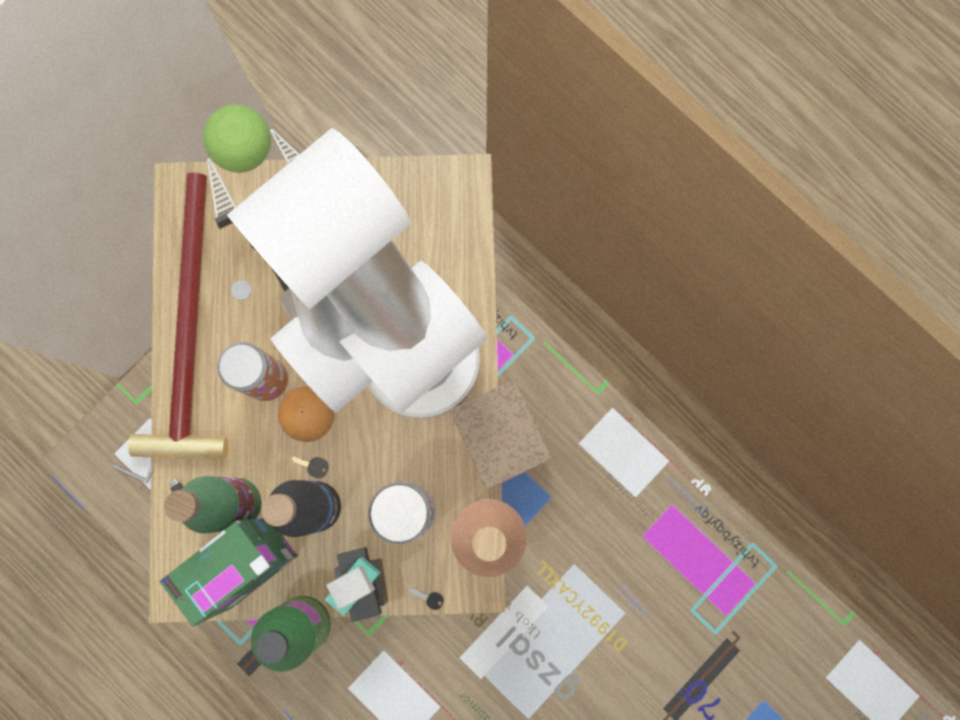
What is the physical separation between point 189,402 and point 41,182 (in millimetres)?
403

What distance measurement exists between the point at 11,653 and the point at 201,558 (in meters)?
1.272

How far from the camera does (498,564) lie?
3.284 feet

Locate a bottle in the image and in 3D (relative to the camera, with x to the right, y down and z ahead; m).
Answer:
(213, 503), at (-0.270, 0.145, 1.051)

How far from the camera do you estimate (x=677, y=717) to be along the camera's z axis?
1192 mm

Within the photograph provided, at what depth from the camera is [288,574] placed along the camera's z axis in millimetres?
1212

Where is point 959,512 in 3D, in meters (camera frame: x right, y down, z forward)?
(0.676, 0.215, 1.461)

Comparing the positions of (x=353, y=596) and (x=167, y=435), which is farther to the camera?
(x=167, y=435)

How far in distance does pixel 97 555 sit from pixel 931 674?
66.36 inches

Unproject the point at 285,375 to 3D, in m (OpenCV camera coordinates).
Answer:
(-0.229, 0.018, 1.219)

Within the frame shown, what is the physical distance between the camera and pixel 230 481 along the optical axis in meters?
1.122

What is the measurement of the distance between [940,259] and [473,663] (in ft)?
4.853

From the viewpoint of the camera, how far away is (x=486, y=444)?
1153mm

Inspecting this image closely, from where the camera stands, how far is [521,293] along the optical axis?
215.9 centimetres

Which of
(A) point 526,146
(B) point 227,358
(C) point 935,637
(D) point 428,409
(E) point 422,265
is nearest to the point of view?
(E) point 422,265

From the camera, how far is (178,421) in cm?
120.9

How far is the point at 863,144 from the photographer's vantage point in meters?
2.198

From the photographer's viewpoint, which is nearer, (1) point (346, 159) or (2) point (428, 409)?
(1) point (346, 159)
